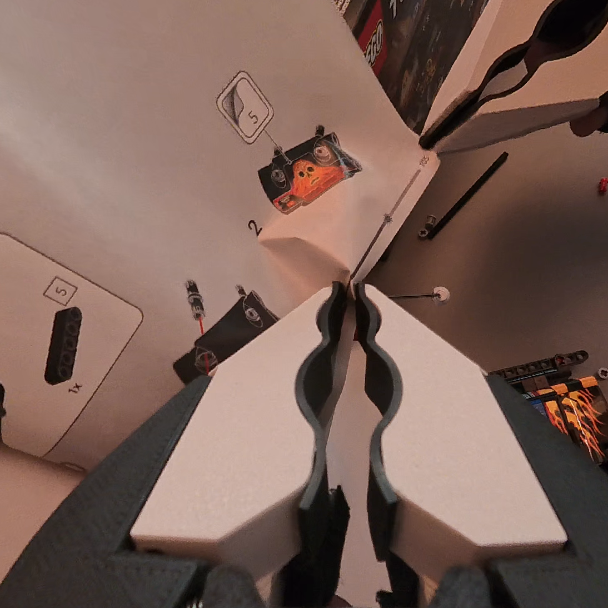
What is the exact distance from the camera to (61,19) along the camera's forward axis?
0.113 meters

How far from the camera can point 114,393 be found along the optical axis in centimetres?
10.7

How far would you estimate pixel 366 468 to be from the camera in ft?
0.985

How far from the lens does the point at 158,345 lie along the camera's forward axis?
0.371 ft

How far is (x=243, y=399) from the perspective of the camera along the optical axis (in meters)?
0.090

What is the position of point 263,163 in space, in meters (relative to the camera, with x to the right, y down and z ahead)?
(-0.011, -0.042, 0.146)

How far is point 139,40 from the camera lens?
12.5cm

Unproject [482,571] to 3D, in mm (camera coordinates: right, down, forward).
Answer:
(25, 37, 56)

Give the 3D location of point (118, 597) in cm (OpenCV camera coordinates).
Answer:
(-2.3, 3.8, 5.7)

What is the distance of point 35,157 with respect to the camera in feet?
0.335

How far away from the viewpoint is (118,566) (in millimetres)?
61

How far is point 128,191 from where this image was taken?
11.6 cm
